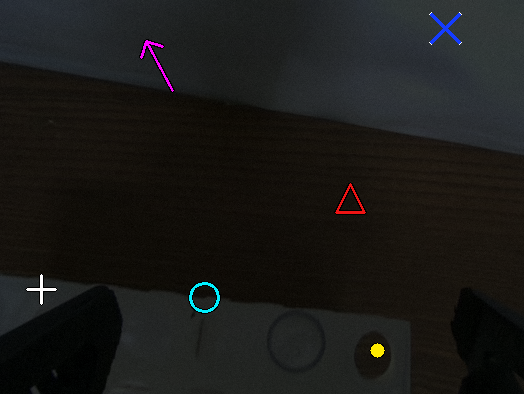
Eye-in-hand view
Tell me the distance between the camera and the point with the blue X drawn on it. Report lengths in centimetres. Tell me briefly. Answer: The depth is 18.5 cm.
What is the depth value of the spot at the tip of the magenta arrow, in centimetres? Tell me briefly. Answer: 22.6 cm, roughly.
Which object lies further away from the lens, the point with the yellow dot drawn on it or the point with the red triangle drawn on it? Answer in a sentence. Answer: The farther one is the point with the red triangle drawn on it.
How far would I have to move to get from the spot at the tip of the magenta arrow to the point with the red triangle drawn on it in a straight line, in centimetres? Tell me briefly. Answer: Around 16.9 cm, point to point.
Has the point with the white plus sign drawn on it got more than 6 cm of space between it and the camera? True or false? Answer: True.
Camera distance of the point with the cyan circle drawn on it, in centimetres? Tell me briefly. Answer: Roughly 22.7 cm.
